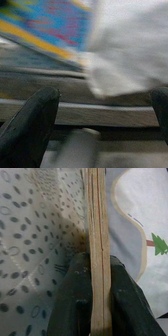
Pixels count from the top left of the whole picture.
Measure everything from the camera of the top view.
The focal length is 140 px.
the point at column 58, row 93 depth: 10.0 centimeters
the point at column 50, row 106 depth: 8.3 centimeters
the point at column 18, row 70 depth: 24.3 centimeters
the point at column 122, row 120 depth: 33.7 centimeters
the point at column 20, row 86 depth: 25.5 centimeters
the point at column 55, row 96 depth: 9.1 centimeters
